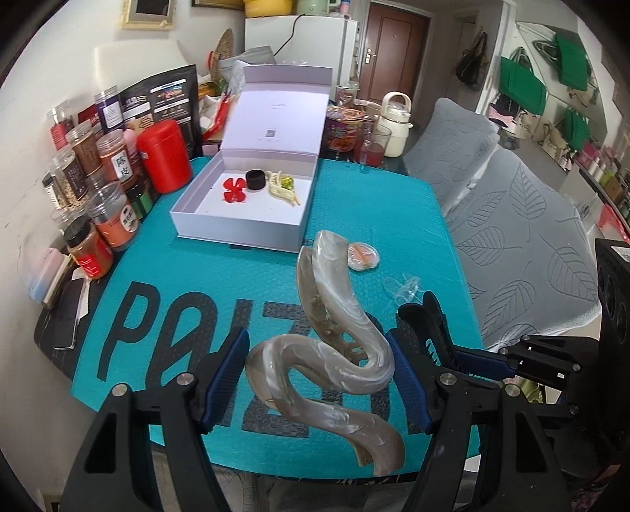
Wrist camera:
the surface at x=134, y=296 distance from viewpoint ... 31 centimetres
the surface at x=496, y=290 range from camera ... 40 centimetres
depth at the surface at x=158, y=352 ... 26 centimetres
camera range to the surface at x=138, y=290 ... 31 centimetres
sensor-to-surface at x=384, y=80 distance ... 286 centimetres
estimated depth of the surface at x=284, y=298 ... 33 centimetres
the surface at x=191, y=341 distance from viewpoint ... 28 centimetres
